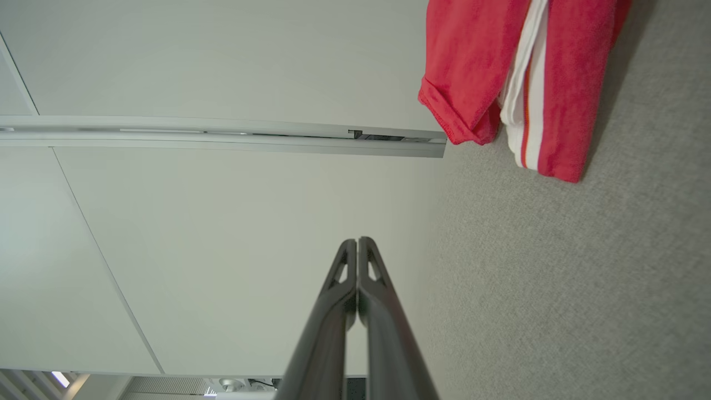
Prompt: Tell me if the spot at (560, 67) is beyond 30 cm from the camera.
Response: Nope.

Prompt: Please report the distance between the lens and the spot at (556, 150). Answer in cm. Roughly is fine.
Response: 16

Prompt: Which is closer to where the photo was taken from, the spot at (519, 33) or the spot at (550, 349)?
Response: spot at (519, 33)

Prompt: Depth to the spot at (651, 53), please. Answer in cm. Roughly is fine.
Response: 13

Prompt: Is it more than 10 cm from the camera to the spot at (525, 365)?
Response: Yep.

